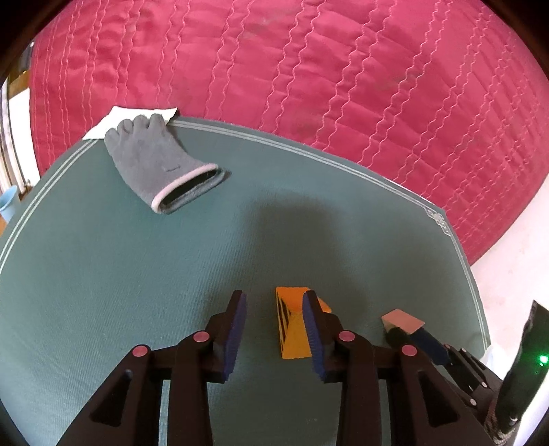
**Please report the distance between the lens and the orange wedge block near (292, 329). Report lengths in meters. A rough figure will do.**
That's 0.13 meters.

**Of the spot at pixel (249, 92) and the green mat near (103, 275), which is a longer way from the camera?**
It would be the spot at pixel (249, 92).

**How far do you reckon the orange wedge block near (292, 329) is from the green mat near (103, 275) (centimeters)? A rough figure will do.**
About 15 centimeters, straight-line.

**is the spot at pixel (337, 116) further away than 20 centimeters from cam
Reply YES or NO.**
YES

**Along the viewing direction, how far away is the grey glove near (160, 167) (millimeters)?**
Looks like 185 millimeters.

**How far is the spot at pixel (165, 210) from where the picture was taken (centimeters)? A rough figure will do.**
17 centimeters from the camera.

